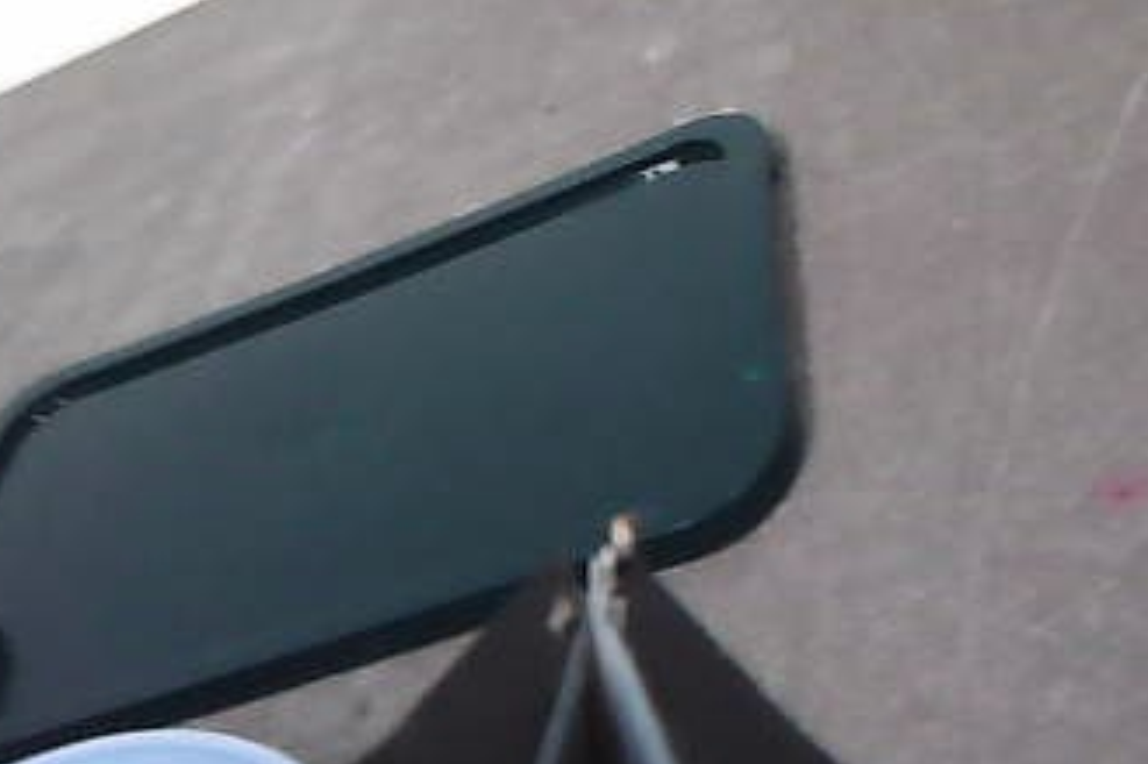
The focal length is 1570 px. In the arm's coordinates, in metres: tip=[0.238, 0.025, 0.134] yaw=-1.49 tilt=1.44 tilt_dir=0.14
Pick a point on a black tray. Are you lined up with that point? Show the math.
Black tray: pixel (371, 455)
Where the gripper would land if it went straight down: below the picture
Offset right in the picture ≈ -0.108 m
Offset up in the picture ≈ 0.226 m
Picture right, in the arm's axes = (cos(yaw), sin(yaw)) = (cos(-1.49), sin(-1.49)) = (0.081, -0.997)
Picture up, in the arm's axes = (-sin(yaw), cos(yaw)) = (0.997, 0.081)
Move = offset right * picture right + offset up * picture up = -0.108 * (0.081, -0.997) + 0.226 * (0.997, 0.081) = (0.217, 0.126) m
Target = tip + move = (0.238, 0.025) + (0.217, 0.126) = (0.455, 0.151) m
Distance to move = sqrt(0.217^2 + 0.126^2) = 0.251 m
Lined up (within 0.02 m)? 0.251 >= 0.02, so no
